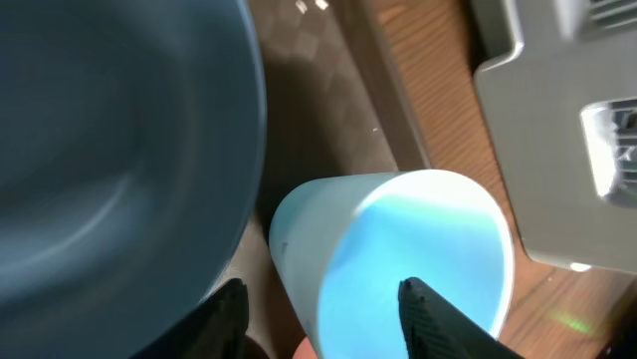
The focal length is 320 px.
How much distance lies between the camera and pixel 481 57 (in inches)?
8.50

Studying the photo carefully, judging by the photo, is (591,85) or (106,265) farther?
(591,85)

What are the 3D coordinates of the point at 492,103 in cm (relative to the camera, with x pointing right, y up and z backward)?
(11.2, 5.1, -21.1)

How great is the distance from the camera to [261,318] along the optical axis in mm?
167

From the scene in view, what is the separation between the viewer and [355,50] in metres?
0.173

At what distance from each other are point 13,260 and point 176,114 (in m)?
0.083

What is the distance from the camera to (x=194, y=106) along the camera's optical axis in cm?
13.0

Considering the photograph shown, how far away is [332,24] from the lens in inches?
6.63

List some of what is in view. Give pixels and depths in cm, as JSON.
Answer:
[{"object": "dark blue bowl", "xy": [100, 150], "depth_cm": 13.2}, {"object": "light blue cup", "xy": [428, 239], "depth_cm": 13.5}]

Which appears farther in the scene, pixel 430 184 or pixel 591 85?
pixel 591 85

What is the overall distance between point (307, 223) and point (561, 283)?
0.283 metres

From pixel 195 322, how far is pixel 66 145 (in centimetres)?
10.7

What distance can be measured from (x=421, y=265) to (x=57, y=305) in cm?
14.6

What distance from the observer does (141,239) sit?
0.438ft

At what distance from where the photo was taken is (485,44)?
0.208m

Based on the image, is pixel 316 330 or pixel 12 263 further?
pixel 12 263

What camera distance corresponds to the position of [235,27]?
0.346ft

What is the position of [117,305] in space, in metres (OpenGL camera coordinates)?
(-0.075, -0.046, -0.117)
